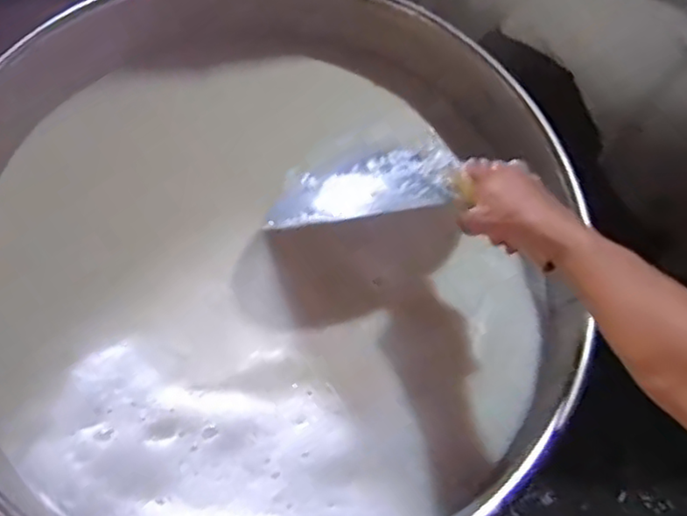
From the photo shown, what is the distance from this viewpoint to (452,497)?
705 millimetres

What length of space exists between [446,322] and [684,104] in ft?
1.236

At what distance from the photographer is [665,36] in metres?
0.764

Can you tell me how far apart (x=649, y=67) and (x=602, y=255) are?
33.4 centimetres

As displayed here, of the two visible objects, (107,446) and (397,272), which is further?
(397,272)

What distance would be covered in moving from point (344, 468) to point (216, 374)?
0.611 feet

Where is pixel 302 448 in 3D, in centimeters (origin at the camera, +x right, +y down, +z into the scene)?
(-5.2, 22.2, 73.4)

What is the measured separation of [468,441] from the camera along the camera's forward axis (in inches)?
28.92

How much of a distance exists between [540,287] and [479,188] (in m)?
0.203

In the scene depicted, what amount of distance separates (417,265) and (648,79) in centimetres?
33.3

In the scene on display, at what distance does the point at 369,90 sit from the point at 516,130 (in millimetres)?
226

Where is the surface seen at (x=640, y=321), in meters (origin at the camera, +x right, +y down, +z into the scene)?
(0.220, 0.049, 0.528)

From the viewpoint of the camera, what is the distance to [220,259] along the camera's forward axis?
0.866 meters

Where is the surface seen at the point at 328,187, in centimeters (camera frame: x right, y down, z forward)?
(-2.1, -8.1, 73.2)

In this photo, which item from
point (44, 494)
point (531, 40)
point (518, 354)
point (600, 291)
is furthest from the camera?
point (531, 40)

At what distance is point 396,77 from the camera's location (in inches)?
36.89

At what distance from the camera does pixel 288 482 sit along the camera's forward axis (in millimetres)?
715

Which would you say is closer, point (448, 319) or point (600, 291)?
point (600, 291)

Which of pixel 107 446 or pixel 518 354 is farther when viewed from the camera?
pixel 518 354

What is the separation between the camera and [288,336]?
78.8 cm

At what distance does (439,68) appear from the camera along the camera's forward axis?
0.893 metres

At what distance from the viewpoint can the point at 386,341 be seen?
2.568 feet

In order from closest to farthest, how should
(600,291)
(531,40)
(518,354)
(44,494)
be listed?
1. (600,291)
2. (44,494)
3. (518,354)
4. (531,40)
